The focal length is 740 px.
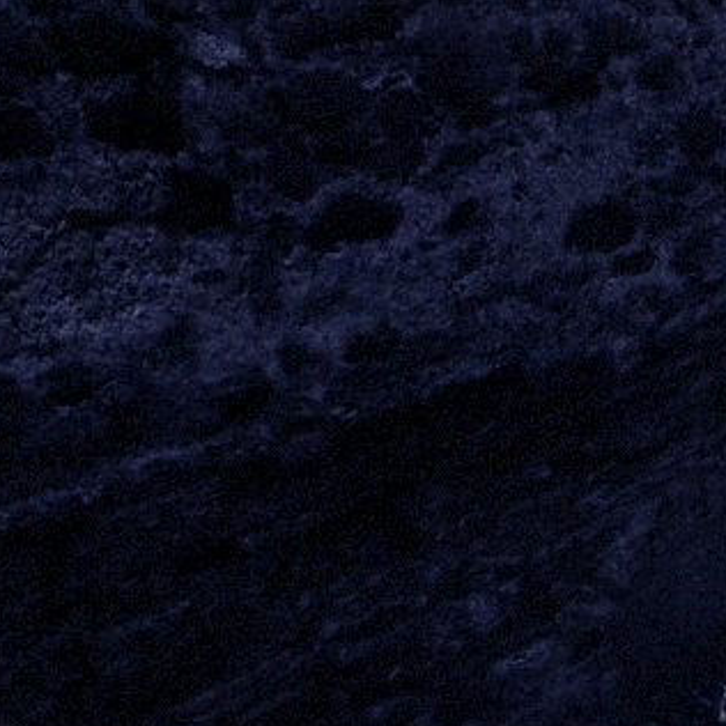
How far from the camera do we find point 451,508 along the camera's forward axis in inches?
90.7

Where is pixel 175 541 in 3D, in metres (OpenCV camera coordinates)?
(-0.46, 0.43, 1.87)

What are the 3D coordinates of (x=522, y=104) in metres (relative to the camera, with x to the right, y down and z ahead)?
(0.45, -0.72, 1.99)

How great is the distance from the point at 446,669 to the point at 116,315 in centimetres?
163

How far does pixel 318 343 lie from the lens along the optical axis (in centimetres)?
190

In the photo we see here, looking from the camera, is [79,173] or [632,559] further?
[632,559]

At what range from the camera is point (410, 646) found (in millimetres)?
2386

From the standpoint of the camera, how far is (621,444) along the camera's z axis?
2627 millimetres

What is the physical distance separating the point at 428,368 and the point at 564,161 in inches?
28.8

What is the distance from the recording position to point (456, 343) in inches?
83.4

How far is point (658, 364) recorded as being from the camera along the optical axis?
8.53 feet

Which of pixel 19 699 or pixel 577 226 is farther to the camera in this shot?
pixel 577 226

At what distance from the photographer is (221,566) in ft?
6.41

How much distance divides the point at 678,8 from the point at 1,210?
1.99 metres

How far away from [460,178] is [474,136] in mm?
116

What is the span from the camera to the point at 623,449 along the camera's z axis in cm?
264

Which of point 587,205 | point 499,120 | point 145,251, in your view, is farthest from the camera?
point 587,205

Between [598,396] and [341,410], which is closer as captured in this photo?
[341,410]

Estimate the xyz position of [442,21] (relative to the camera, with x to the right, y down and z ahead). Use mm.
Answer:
(202, -868, 1798)

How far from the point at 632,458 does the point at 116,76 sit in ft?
6.96

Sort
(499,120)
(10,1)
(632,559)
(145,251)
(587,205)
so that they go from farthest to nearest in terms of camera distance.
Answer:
(632,559), (587,205), (499,120), (145,251), (10,1)

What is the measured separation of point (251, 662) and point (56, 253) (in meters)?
1.23

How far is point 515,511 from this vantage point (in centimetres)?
245
